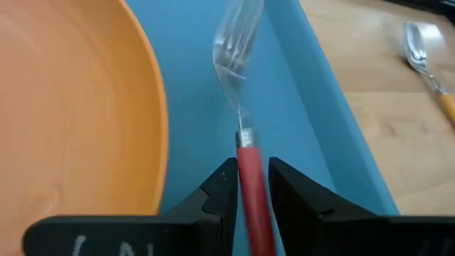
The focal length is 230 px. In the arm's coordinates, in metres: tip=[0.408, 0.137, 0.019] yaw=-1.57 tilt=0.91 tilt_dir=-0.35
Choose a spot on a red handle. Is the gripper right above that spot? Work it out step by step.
Red handle: at (254, 203)
Spot straight below the gripper: (230, 182)
Error right in the image ≈ -0.006 m (as if seen from straight overhead; perspective puts the point's pixel right of the landing spot)
Error up in the image ≈ -0.018 m
Image right, in the arm's axes = (cos(yaw), sin(yaw)) = (cos(-1.57), sin(-1.57)) = (0.001, -1.000)
Image up, in the arm's axes = (-sin(yaw), cos(yaw)) = (1.000, 0.001)
Move = error right × image right + error up × image up = -0.006 × (0.001, -1.000) + (-0.018) × (1.000, 0.001) = (-0.018, 0.006) m
Target = tip + move = (0.408, 0.137) + (-0.018, 0.006) = (0.390, 0.143) m
Length of the move = √((-0.018)² + 0.006²) = 0.019 m
Lined up (within 0.02 m)? 0.019 < 0.02, so yes
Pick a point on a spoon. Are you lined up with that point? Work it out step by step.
Spoon: at (414, 48)
Spot straight below the gripper: (230, 182)
Error right in the image ≈ 0.223 m
Error up in the image ≈ 0.174 m
Image right, in the arm's axes = (cos(yaw), sin(yaw)) = (cos(-1.57), sin(-1.57)) = (0.001, -1.000)
Image up, in the arm's axes = (-sin(yaw), cos(yaw)) = (1.000, 0.001)
Move = error right × image right + error up × image up = 0.223 × (0.001, -1.000) + 0.174 × (1.000, 0.001) = (0.174, -0.223) m
Target = tip + move = (0.408, 0.137) + (0.174, -0.223) = (0.582, -0.086) m
Length of the move = √(0.174² + (-0.223)²) = 0.283 m
Lined up (within 0.02 m)? 0.283 ≥ 0.02, so no
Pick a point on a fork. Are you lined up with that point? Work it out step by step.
Fork: at (263, 241)
Spot straight below the gripper: (230, 182)
Error right in the image ≈ -0.003 m
Error up in the image ≈ -0.031 m
Image right, in the arm's axes = (cos(yaw), sin(yaw)) = (cos(-1.57), sin(-1.57)) = (0.001, -1.000)
Image up, in the arm's axes = (-sin(yaw), cos(yaw)) = (1.000, 0.001)
Move = error right × image right + error up × image up = -0.003 × (0.001, -1.000) + (-0.031) × (1.000, 0.001) = (-0.031, 0.003) m
Target = tip + move = (0.408, 0.137) + (-0.031, 0.003) = (0.377, 0.140) m
Length of the move = √((-0.031)² + 0.003²) = 0.031 m
Lined up (within 0.02 m)? 0.031 ≥ 0.02, so no
